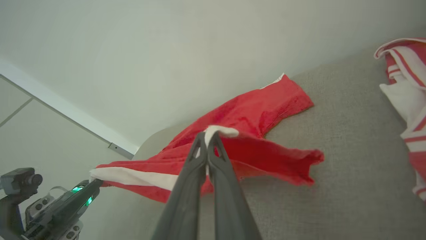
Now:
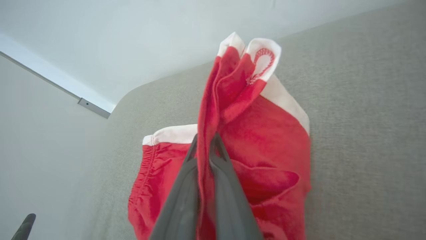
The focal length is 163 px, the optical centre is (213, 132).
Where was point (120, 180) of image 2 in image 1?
[137, 209]
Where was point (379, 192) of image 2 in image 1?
[301, 201]
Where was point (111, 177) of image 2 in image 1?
[130, 207]
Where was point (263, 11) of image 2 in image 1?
[248, 73]
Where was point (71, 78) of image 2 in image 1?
[104, 126]
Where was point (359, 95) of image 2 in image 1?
[296, 136]
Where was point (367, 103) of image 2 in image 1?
[300, 141]
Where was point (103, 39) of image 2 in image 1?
[131, 97]
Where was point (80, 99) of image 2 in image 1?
[110, 144]
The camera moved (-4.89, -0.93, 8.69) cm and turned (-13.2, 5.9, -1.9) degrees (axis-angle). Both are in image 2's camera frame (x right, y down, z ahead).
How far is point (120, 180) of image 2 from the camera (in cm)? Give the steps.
Same point in image 1: (137, 209)
Lens distortion: small
Corrected for the turn = (137, 209) rotated by (13.2, -5.9, 1.9) degrees = (120, 167)
Shift in y = 167 - 180 = -13 px
Pixels from centre = 167 - 132 = 35 px
Depth = (focal length * move down - pixels from centre * move ahead) / shift = (163 * (-0.93) - 35 * 8.69) / (-13) = (-151.59 - 304.15) / (-13) = -455.74 / (-13) = 35.1 cm
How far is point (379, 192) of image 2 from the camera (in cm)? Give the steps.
Same point in image 1: (301, 201)
Lens distortion: too large to triangulate
Estimated depth ≈ 11.8 cm
